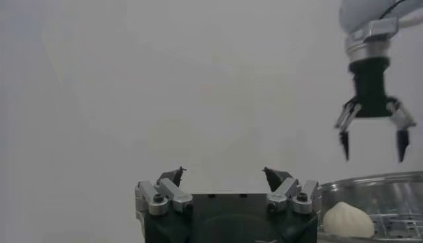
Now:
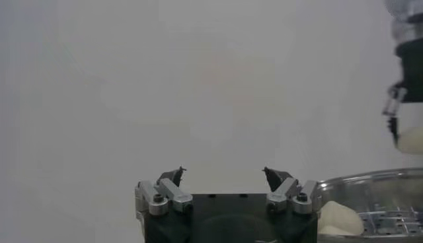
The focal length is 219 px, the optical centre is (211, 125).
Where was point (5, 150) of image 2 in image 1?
[20, 143]
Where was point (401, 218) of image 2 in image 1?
[413, 222]
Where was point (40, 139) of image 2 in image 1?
[53, 133]
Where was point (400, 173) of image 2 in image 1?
[413, 176]
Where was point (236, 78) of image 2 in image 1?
[247, 77]
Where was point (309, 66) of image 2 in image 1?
[321, 65]
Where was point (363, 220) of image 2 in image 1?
[374, 222]
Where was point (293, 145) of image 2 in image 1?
[303, 145]
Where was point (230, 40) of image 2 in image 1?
[242, 38]
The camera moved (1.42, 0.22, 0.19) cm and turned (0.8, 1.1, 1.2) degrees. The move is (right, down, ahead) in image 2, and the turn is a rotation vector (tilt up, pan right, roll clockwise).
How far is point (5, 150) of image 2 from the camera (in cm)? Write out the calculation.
Same point in image 1: (20, 143)
Lens distortion: small
With the camera's turn undone = (20, 143) rotated by (-0.8, -1.1, -1.2) degrees = (13, 151)
Parallax in x = 13 − 5 = 8 px, too small to triangulate
Depth ≈ 47.8 cm
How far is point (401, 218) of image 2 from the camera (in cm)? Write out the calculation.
Same point in image 1: (413, 222)
Lens distortion: small
With the camera's turn undone = (413, 222) rotated by (-0.8, -1.1, -1.2) degrees = (409, 220)
Parallax in x = 409 − 401 = 8 px, too small to triangulate
Depth ≈ 38.9 cm
